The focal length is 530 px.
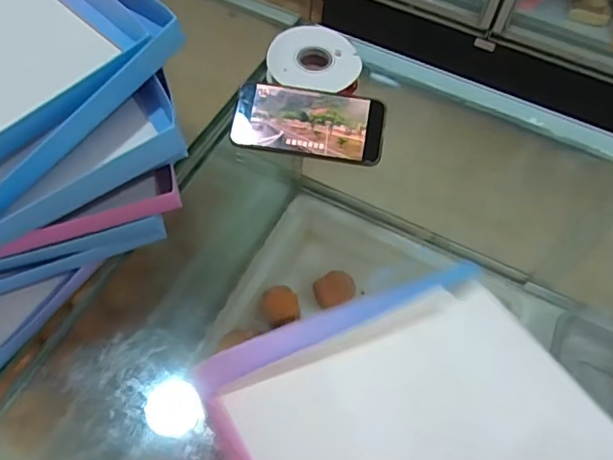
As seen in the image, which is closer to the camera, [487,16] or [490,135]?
[487,16]

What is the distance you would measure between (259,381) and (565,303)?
0.627 m

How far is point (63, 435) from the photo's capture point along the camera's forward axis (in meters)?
0.672

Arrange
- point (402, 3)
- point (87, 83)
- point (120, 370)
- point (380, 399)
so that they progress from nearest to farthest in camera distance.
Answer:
point (87, 83)
point (380, 399)
point (120, 370)
point (402, 3)

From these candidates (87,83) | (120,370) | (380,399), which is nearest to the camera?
(87,83)

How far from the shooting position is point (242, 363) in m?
0.401

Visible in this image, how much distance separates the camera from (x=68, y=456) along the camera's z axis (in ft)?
2.214

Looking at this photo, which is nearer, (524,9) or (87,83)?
(87,83)

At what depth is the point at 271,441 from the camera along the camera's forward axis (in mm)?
395

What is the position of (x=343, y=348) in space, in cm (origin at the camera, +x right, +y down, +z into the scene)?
(2.9, 9.3, 42.2)

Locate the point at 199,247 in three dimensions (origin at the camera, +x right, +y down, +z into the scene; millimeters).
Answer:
(-165, 26, 818)

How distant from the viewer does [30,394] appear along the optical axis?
0.646m

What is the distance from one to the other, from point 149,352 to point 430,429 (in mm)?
485

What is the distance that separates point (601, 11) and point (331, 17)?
878 mm

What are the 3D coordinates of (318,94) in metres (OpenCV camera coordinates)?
(0.013, -0.149, 0.586)

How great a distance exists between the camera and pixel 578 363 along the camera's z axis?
0.814 metres

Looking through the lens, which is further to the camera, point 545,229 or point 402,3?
point 402,3

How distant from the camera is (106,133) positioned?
0.419m

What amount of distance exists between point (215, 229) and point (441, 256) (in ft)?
1.243

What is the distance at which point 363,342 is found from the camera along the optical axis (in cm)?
42.5

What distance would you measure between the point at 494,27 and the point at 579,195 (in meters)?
0.583

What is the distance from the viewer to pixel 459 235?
5.601ft

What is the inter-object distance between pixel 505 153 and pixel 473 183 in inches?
5.79
